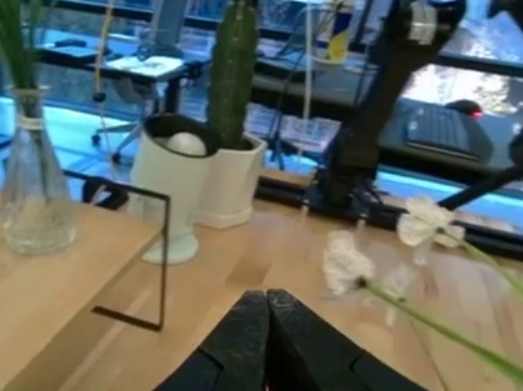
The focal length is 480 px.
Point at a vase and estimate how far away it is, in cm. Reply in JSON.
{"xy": [37, 208], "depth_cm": 42.9}
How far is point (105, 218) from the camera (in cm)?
51.2
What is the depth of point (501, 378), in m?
0.580
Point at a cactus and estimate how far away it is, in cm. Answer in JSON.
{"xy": [239, 36], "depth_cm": 70.8}
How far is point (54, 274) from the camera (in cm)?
41.4
